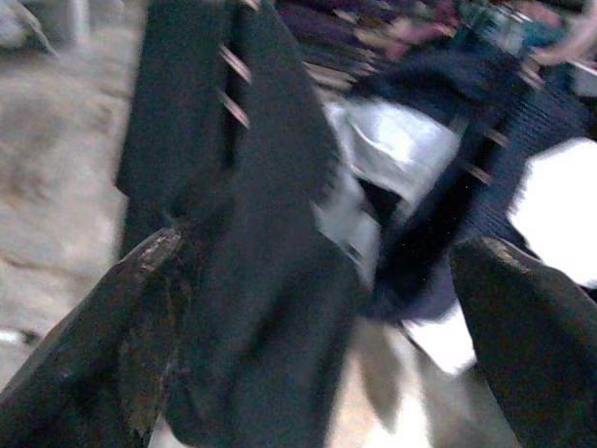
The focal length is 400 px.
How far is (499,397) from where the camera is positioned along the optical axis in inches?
3.20

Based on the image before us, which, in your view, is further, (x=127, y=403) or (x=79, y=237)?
(x=79, y=237)

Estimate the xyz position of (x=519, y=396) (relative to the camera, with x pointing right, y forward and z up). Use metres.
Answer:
(0.042, 0.075, -0.033)

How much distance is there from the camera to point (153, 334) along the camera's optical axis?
7.1 cm

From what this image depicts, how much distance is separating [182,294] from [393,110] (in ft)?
1.234

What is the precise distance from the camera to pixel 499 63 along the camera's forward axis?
325mm

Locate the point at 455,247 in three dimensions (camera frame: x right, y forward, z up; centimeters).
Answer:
(4.1, 10.5, -0.6)

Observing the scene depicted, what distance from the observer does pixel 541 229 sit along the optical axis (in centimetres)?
29.9

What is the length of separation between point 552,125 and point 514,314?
0.275 m

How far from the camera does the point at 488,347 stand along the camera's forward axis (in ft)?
0.282

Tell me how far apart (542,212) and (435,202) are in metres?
0.083

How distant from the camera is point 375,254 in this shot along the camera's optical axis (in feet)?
0.999

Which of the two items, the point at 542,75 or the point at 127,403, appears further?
the point at 542,75

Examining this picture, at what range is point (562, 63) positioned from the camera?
296 mm

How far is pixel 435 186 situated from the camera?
355mm

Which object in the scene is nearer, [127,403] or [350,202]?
[127,403]

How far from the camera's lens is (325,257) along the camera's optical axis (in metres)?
0.307

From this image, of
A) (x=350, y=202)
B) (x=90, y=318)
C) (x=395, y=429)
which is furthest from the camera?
(x=395, y=429)

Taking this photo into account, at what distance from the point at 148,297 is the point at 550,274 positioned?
73 mm

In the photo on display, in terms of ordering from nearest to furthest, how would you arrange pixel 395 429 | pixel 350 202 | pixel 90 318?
pixel 90 318 → pixel 350 202 → pixel 395 429

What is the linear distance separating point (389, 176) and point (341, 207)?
0.178 meters

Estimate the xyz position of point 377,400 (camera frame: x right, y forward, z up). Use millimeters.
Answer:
(177, 888, -397)

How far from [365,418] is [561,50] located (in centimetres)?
78.2
